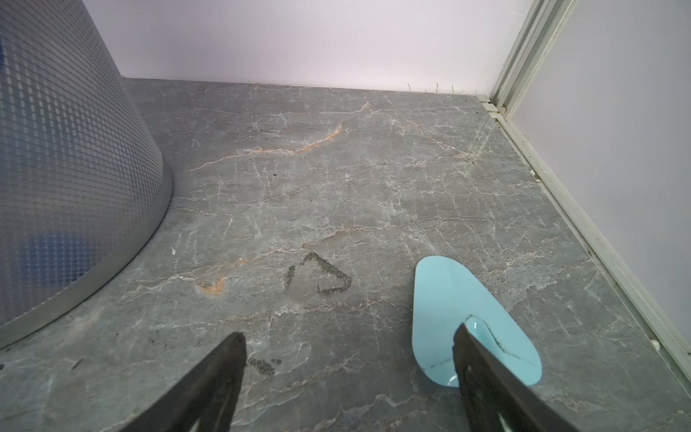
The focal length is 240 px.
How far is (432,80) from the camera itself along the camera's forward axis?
41.5 centimetres

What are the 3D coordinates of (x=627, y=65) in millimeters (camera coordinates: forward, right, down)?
(254, 292, -141)

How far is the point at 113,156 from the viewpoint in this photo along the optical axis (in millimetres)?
162

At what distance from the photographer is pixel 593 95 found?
0.287m

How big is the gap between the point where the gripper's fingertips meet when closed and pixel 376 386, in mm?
71

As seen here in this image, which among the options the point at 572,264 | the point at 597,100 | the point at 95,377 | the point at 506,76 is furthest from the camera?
the point at 506,76

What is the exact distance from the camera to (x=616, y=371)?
156mm

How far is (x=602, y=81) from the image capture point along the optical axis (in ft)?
0.912

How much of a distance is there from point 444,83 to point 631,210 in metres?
0.294

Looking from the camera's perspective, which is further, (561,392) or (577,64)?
(577,64)

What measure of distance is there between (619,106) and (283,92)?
40.7 centimetres

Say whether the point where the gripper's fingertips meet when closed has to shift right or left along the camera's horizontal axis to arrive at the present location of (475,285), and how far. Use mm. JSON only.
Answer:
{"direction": "right", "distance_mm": 93}

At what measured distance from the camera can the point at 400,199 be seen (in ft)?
0.782

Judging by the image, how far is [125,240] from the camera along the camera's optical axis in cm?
17.7

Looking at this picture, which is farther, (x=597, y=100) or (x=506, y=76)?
(x=506, y=76)

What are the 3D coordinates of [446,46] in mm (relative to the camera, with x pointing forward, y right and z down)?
(381, 152, -238)

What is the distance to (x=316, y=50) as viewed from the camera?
0.374m

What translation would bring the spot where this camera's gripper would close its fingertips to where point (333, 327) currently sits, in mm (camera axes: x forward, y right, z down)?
(68, -10, 25)

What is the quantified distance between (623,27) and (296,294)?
1.364ft

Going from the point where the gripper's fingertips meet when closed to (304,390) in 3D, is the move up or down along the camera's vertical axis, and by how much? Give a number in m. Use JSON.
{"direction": "down", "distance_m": 0.048}

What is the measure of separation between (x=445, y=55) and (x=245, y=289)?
42.3 centimetres

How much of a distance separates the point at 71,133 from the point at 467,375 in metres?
0.222

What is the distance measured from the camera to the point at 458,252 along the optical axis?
0.205 metres

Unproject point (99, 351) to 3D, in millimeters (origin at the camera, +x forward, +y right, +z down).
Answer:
(147, -152, 81)

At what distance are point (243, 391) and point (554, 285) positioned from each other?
23.1cm

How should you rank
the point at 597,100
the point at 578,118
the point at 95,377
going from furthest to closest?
the point at 578,118, the point at 597,100, the point at 95,377

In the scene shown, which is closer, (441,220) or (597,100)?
(441,220)
